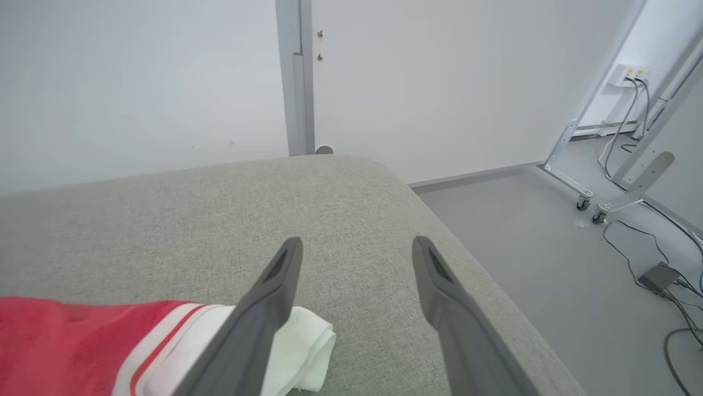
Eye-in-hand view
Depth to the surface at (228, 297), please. The camera is 8.0 inches from the surface at (228, 297).
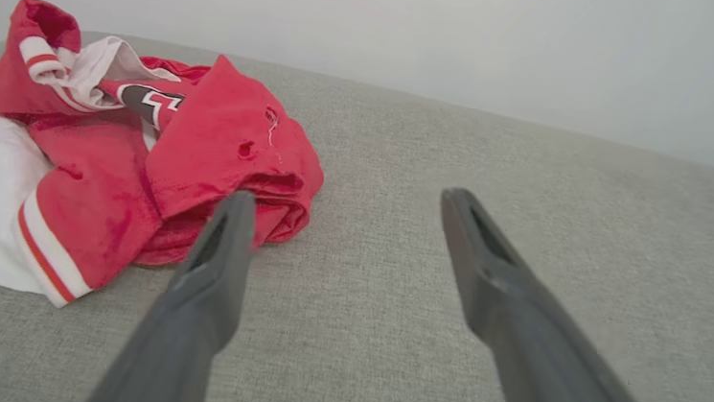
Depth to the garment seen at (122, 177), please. The camera is 8.6 inches from the garment seen at (122, 177).
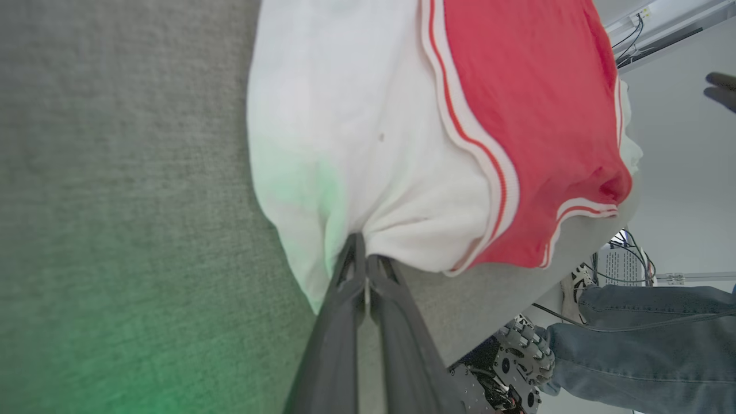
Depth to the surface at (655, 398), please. The camera is 17.5 inches from the surface at (655, 398).
